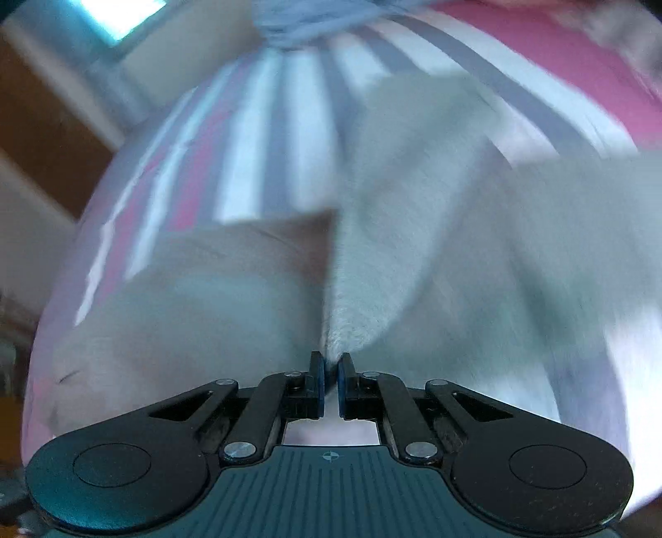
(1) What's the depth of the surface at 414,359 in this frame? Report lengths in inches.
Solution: About 6.5 in
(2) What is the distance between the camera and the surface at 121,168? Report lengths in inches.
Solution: About 28.3 in
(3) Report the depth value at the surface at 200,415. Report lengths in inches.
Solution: About 2.6 in
